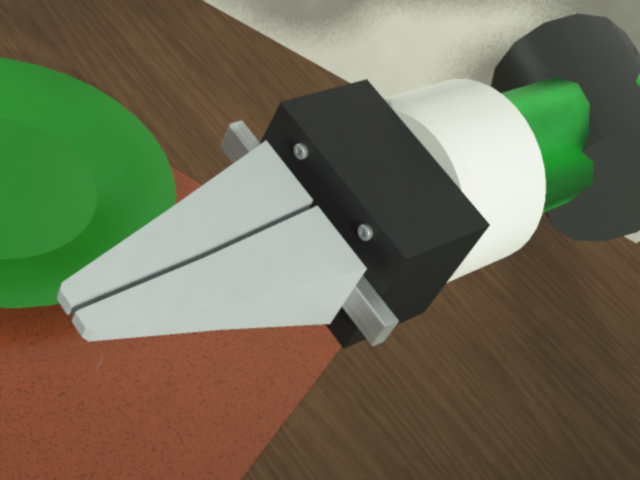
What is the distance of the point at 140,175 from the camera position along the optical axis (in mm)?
665

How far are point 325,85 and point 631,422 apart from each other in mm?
297

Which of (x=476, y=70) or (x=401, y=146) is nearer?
(x=401, y=146)

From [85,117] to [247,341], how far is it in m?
0.171

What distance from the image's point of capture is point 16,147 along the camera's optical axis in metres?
0.664

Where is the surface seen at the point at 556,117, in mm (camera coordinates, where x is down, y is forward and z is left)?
(-44, 429, -84)

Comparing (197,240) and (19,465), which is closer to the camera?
(197,240)

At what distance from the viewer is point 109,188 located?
2.160 ft

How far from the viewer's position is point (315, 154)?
0.370 meters

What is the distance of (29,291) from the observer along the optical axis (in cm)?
58.3

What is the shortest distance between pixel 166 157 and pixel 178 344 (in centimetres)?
12.5

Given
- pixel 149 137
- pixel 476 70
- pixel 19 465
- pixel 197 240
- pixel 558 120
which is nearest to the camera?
pixel 197 240

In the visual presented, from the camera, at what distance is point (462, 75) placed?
0.766 meters

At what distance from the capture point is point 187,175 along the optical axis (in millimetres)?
695

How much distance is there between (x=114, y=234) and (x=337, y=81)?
0.235 m

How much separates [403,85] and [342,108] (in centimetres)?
41.2

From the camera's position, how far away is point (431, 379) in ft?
2.090

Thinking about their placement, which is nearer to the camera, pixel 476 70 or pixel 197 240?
pixel 197 240

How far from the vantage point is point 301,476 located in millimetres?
569

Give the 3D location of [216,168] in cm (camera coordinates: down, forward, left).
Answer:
(-4.2, 70.7, 6.1)

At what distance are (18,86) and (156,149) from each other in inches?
3.49

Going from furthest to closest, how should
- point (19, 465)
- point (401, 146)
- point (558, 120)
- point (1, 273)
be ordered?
point (1, 273) → point (19, 465) → point (558, 120) → point (401, 146)

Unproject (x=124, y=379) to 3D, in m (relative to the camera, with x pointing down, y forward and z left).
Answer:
(0.067, 0.578, 0.094)
